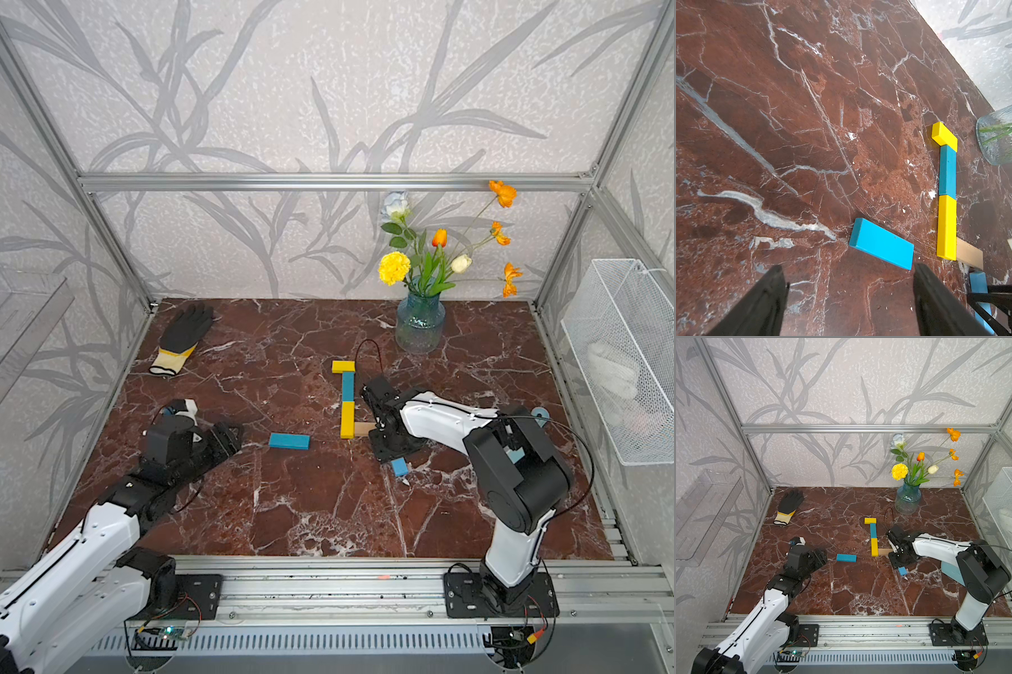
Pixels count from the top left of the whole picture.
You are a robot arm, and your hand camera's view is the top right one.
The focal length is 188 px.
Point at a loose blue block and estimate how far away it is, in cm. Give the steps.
Position in the image: (881, 252)
Edge pixels: (877, 257), (888, 231)
Size in the image = sqrt((888 - 877)^2 + (257 - 231)^2) = 28 px
Real size: about 3.0 cm
Distance = focal length * real size / size in the image = 188 * 3.0 / 28 = 20.1 cm
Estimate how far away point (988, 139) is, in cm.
45.2
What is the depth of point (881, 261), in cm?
22.4
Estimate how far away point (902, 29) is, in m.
0.365
